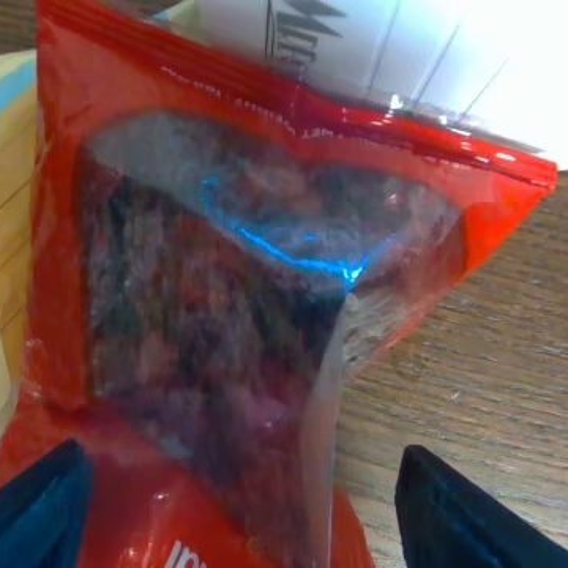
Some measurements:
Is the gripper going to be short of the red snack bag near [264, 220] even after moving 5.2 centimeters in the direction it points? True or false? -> false
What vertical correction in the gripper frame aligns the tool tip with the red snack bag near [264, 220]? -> 4.2 centimeters up
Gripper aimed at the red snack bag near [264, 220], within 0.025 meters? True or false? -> false
